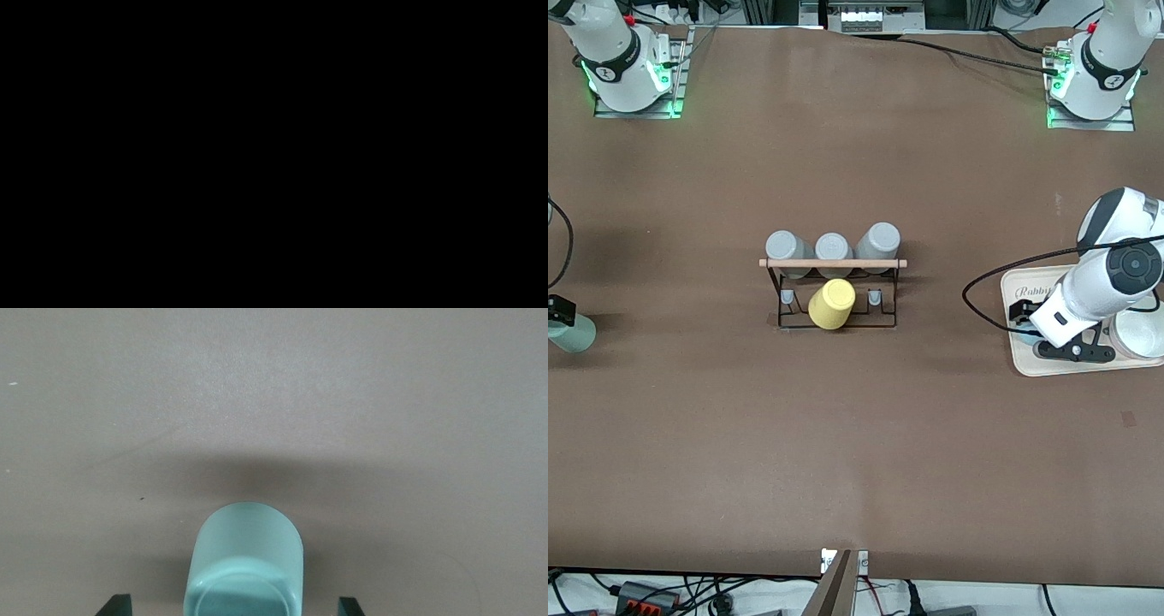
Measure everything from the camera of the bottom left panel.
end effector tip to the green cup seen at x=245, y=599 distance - 5 millimeters
